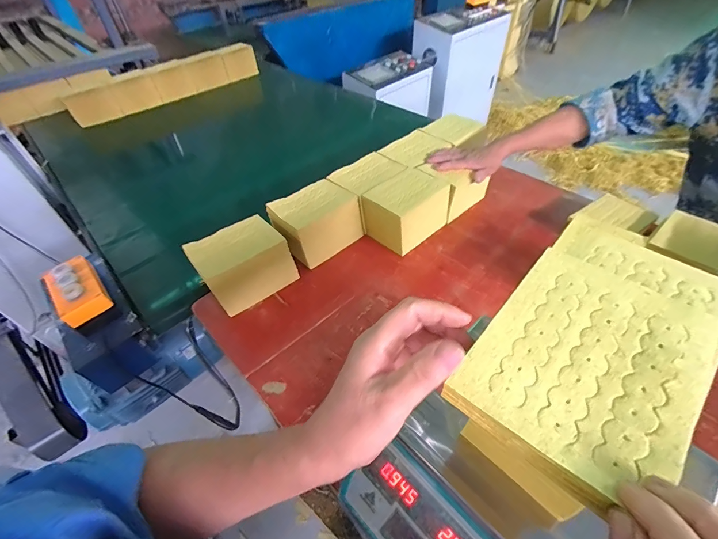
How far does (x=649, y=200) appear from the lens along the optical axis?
2160 millimetres

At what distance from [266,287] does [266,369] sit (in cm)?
16.2

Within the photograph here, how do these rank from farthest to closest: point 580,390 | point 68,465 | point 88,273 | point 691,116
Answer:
point 691,116, point 88,273, point 68,465, point 580,390

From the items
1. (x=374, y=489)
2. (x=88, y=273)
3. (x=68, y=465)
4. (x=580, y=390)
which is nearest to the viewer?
(x=580, y=390)

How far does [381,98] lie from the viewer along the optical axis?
1.911 m

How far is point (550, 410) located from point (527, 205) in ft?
2.554

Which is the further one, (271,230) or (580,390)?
(271,230)

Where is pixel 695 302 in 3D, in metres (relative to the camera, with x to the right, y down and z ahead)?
(0.260, 0.025, 0.263)

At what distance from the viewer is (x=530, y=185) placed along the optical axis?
3.034 feet

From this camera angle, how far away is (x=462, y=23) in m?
2.144

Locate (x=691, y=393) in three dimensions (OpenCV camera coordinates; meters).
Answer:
(0.198, 0.074, 0.203)

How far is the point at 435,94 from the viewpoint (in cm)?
221.5

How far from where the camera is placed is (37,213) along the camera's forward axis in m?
1.056

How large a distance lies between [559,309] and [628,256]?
0.356 feet

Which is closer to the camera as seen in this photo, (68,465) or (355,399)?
(355,399)

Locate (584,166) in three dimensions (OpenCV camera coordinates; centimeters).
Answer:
(158.6, -72.1, 239.5)

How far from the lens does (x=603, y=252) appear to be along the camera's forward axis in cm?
30.5

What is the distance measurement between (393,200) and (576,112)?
1.572ft

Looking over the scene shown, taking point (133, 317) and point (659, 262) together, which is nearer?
point (659, 262)

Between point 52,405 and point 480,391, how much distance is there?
1420 millimetres

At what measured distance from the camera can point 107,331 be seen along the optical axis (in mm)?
617

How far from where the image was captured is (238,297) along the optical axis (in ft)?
2.107

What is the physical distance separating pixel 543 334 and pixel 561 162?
2676 millimetres
